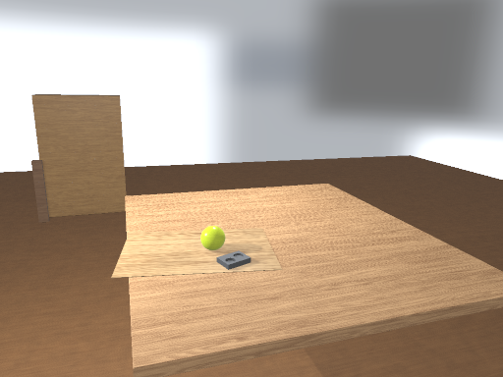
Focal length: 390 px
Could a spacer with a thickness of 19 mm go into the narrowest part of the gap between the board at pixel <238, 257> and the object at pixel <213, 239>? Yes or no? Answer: yes
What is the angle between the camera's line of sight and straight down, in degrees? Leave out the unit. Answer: 75
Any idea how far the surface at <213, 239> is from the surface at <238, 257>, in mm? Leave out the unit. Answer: 86
